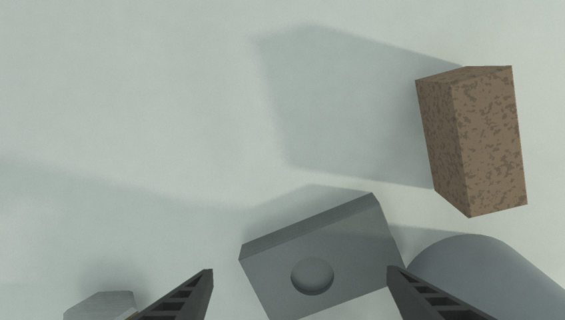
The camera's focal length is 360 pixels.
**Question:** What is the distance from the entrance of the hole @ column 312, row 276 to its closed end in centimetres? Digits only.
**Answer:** 0.4

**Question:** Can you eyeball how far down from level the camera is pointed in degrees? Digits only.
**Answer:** 76

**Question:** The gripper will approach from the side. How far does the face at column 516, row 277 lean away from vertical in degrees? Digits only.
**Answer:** 0

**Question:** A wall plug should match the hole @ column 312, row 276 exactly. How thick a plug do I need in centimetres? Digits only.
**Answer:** 2.0

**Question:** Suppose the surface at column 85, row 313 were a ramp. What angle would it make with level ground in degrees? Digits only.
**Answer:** 90

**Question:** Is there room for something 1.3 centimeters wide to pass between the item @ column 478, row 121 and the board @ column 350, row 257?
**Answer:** Yes.

